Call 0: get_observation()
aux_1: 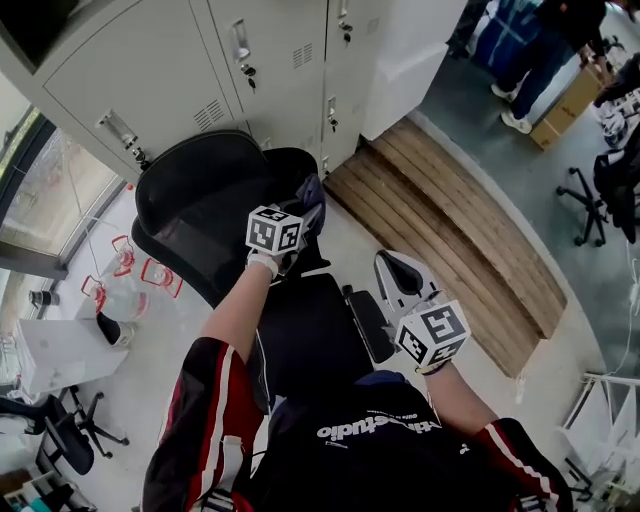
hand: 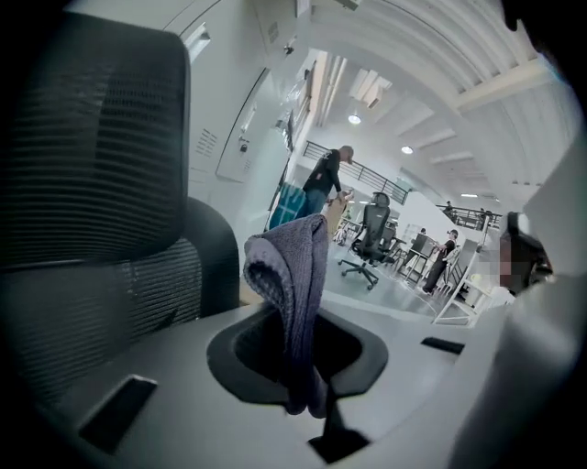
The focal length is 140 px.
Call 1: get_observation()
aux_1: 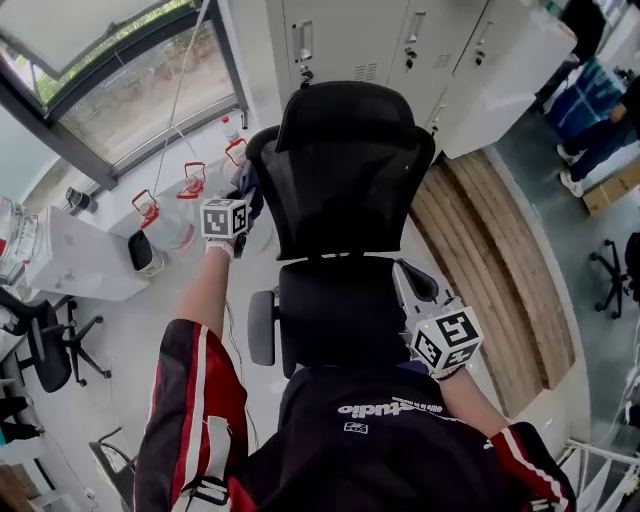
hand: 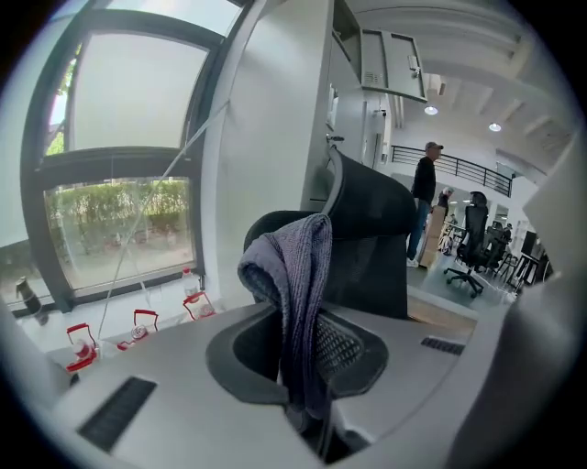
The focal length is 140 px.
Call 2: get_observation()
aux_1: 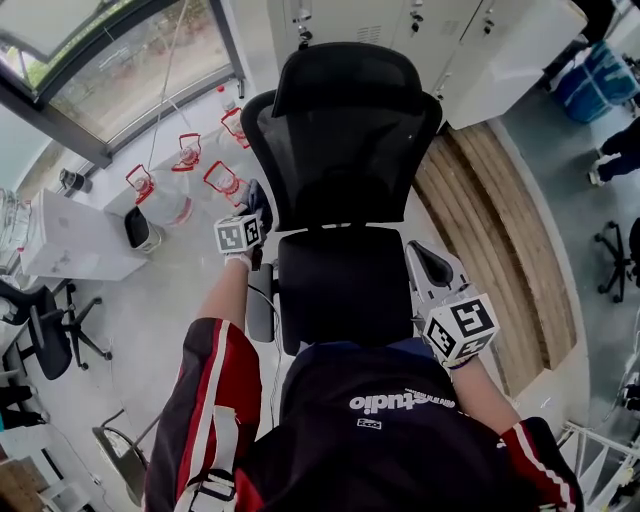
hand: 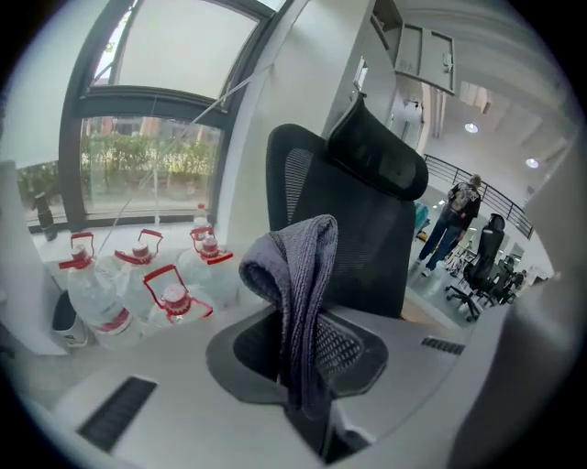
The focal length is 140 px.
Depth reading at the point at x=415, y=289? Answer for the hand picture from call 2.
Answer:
Along the camera's viewing axis, the point at x=415, y=289 is 49.6 inches out.
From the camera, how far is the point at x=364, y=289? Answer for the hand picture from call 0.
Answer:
The distance from the camera to the point at x=364, y=289 is 66.7 inches.
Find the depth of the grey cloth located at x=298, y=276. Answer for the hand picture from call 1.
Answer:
The range from the camera to the grey cloth located at x=298, y=276 is 3.5 inches.
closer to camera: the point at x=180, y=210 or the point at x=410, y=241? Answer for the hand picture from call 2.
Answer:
Measured from the camera, the closer of the point at x=180, y=210 and the point at x=410, y=241 is the point at x=410, y=241.
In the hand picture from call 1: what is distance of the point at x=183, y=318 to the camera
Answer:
Along the camera's viewing axis, the point at x=183, y=318 is 18.8 inches out.
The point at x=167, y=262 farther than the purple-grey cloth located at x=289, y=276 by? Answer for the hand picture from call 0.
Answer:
The offset in depth of the point at x=167, y=262 relative to the purple-grey cloth located at x=289, y=276 is 1.3 inches.
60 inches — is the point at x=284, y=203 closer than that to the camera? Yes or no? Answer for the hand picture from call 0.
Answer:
No.
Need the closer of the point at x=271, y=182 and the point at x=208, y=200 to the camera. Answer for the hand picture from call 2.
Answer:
Looking at the point at x=271, y=182 and the point at x=208, y=200, what sits nearer the lens is the point at x=271, y=182.
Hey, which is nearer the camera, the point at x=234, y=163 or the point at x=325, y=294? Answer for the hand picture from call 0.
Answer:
Of the point at x=325, y=294 and the point at x=234, y=163, the one nearer the lens is the point at x=234, y=163.
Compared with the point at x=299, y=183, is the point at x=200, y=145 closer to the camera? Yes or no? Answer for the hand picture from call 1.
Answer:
No.
